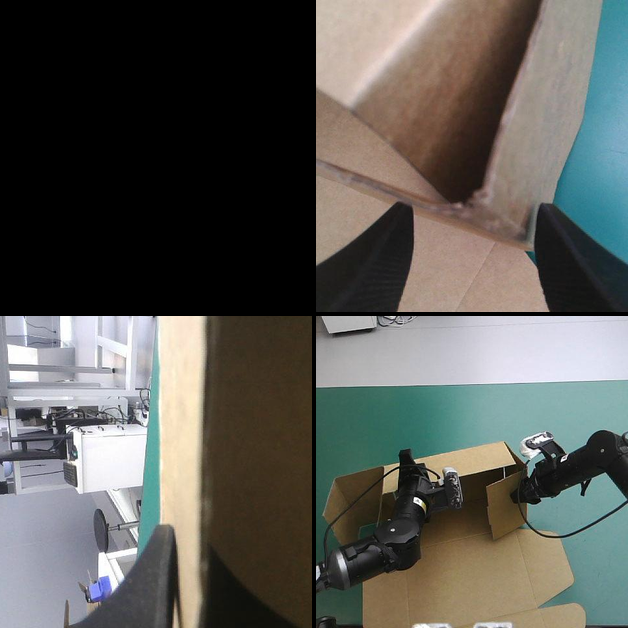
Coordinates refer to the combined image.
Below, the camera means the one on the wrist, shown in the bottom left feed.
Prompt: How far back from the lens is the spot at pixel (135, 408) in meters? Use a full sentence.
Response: The spot at pixel (135, 408) is at a depth of 3.11 meters.

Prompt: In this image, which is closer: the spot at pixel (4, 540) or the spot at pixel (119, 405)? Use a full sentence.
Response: The spot at pixel (4, 540) and the spot at pixel (119, 405) differ in depth, and the closer of them is the spot at pixel (119, 405).

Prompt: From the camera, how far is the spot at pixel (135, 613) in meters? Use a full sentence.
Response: The camera depth at the spot at pixel (135, 613) is 0.07 meters.

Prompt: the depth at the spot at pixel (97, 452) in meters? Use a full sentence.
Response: The spot at pixel (97, 452) appears at a camera distance of 2.90 meters.

